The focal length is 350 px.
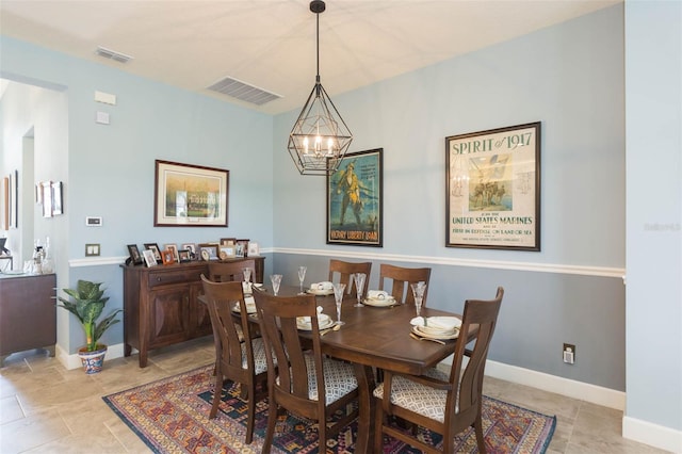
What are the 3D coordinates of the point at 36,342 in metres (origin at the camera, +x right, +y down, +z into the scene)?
(-2.99, 1.14, 3.48)

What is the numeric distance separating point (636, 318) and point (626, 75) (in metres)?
1.49

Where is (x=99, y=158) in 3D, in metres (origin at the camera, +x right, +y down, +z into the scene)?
(-2.34, -0.67, 3.43)

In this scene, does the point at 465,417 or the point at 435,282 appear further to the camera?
the point at 435,282

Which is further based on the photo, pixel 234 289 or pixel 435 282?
pixel 435 282

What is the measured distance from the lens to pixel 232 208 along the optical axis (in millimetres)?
4512

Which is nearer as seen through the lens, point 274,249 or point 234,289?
point 234,289

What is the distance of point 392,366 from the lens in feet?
5.28

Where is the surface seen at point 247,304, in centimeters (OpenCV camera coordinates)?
(-64, 53, 243)

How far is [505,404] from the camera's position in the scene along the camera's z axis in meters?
2.58

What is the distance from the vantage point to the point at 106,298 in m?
3.28

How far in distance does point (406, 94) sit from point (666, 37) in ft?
6.50

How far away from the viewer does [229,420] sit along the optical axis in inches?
93.0

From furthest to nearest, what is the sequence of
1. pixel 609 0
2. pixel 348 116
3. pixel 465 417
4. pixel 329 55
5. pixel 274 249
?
pixel 274 249
pixel 348 116
pixel 329 55
pixel 609 0
pixel 465 417

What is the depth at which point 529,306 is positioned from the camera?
2889 mm

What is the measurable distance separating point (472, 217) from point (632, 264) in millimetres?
1199

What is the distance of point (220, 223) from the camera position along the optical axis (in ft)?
14.3

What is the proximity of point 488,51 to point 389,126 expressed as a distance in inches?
43.9

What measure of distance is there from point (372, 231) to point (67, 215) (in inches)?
115

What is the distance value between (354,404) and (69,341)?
8.90 ft

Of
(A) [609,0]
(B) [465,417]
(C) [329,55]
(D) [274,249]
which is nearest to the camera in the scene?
(B) [465,417]

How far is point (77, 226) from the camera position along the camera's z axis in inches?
129

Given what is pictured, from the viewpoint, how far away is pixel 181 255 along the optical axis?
388 cm
